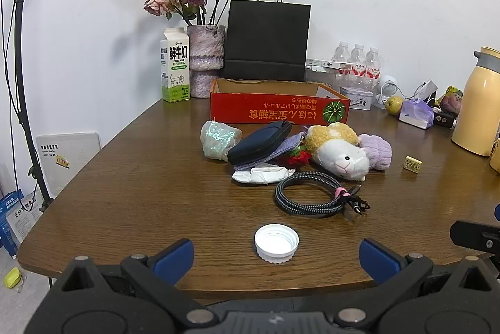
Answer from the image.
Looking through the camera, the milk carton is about 67 cm away.
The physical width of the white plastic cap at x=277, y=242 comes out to 4 cm.
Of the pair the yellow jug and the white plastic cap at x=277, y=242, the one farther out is the yellow jug.
